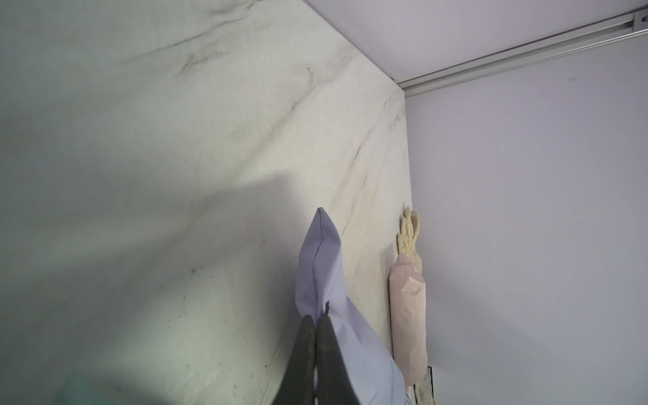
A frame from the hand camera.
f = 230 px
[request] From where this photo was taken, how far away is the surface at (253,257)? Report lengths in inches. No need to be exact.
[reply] It's roughly 5 in from the lens.
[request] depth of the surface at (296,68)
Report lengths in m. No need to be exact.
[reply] 0.17 m or so.
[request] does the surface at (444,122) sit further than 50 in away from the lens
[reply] nope
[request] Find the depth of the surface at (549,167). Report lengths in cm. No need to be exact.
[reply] 45 cm or so.
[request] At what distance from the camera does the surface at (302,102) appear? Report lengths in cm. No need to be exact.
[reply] That's 18 cm.
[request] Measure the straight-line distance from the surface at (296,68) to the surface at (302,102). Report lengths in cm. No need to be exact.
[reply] About 2 cm apart.
